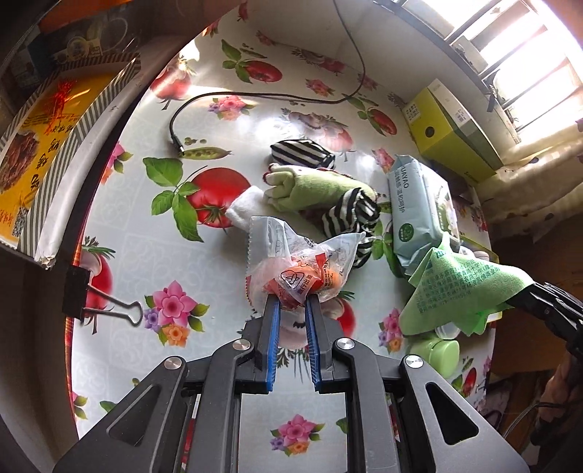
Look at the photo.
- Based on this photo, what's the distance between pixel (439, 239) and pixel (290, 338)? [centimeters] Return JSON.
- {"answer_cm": 20.2}
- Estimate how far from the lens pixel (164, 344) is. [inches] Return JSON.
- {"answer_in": 6.3}
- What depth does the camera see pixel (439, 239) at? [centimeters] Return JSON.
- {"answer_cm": 22.3}
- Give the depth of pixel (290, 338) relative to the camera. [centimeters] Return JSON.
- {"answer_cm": 20.0}
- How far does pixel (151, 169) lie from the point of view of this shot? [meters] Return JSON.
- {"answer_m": 0.192}
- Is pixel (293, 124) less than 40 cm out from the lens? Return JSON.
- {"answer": true}
